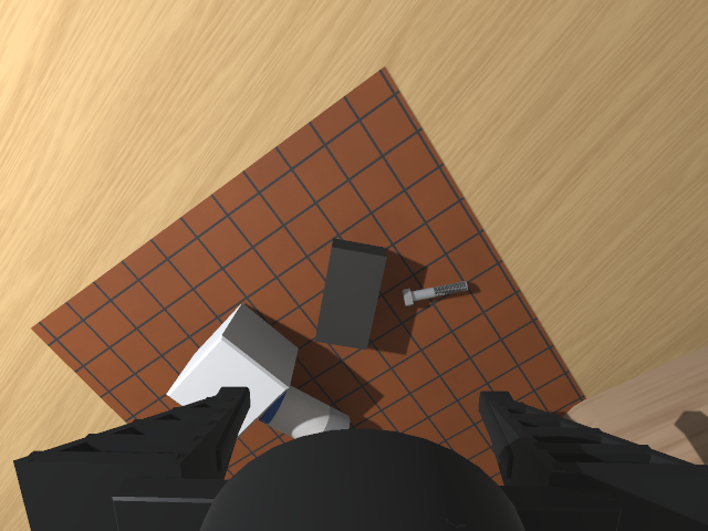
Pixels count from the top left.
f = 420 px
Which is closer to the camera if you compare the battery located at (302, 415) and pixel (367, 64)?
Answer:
Pixel (367, 64) is the nearer one.
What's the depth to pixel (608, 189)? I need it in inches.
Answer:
Depth: 9.3 in.
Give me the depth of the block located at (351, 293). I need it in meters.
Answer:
It's 0.229 m away.
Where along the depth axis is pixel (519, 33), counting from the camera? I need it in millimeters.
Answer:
That's 212 mm.
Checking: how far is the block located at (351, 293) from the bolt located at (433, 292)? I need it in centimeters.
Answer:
They're about 4.9 cm apart.
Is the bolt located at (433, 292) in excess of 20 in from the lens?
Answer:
No
